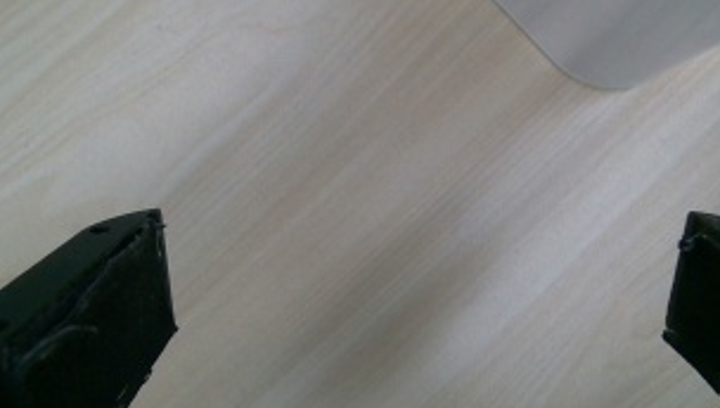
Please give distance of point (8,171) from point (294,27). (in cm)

11.8 cm

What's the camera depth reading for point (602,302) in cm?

Maybe 18.5 cm.

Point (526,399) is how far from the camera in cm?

Close to 18.3 cm.

